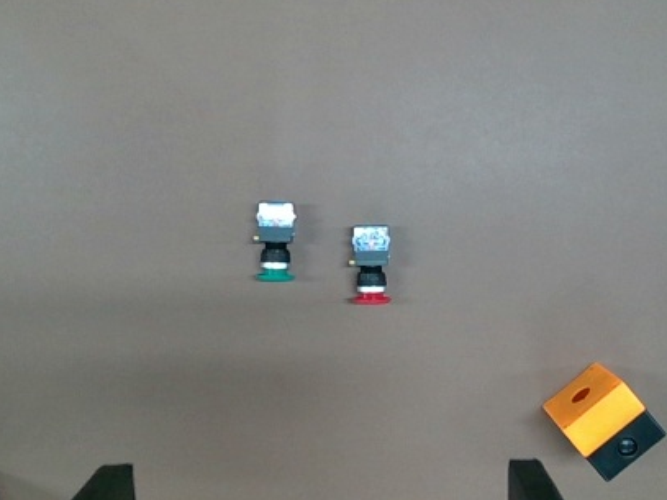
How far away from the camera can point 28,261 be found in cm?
67.4

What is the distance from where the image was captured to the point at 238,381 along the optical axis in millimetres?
669

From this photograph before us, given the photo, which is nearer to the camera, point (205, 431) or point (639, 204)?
point (639, 204)

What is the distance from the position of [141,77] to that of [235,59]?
97 millimetres

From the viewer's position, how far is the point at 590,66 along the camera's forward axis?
62.0 cm

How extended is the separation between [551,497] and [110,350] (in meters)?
0.62

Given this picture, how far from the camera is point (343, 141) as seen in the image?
643 mm

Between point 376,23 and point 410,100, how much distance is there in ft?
0.28

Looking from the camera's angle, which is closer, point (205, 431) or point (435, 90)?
point (435, 90)

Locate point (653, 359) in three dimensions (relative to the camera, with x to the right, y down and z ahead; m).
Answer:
(0.330, 0.114, 0.638)

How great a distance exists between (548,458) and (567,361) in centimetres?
10.4

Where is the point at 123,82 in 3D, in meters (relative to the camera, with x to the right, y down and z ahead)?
(-0.213, -0.171, 0.653)

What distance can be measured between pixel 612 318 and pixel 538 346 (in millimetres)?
81

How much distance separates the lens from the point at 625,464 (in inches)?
22.64

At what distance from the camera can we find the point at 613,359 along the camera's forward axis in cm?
64.1

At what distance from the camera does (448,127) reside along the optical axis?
2.084 feet

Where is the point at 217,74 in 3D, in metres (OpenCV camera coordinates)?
(-0.117, -0.178, 0.646)

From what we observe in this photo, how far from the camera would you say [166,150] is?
0.66 meters

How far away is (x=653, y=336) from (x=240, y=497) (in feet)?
1.52

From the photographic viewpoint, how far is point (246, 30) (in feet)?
2.10
